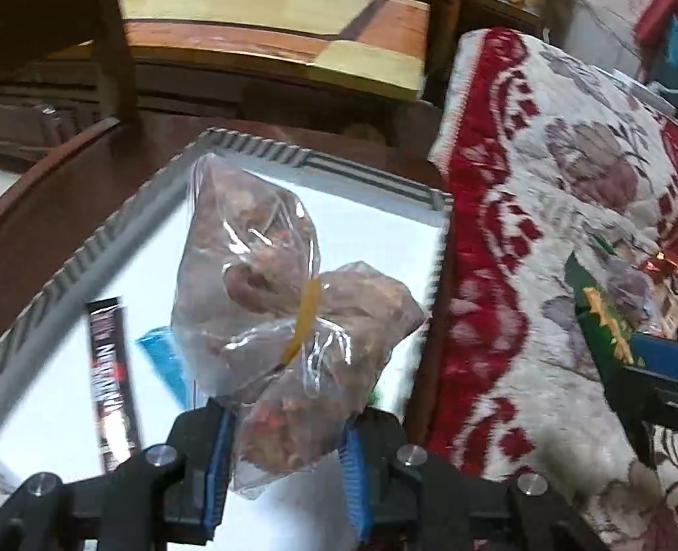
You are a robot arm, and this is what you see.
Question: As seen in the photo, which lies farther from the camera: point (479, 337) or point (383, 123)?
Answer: Point (383, 123)

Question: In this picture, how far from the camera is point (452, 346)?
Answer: Approximately 29.2cm

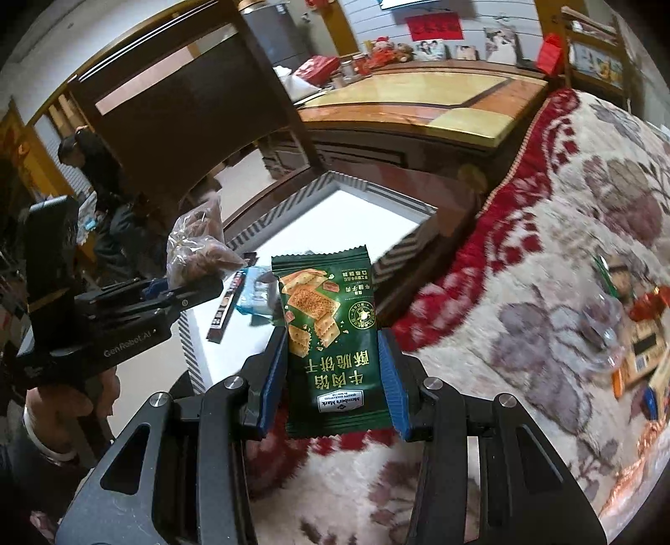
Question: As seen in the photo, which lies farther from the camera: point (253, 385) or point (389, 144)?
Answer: Point (389, 144)

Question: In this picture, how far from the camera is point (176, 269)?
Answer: Approximately 16.6cm

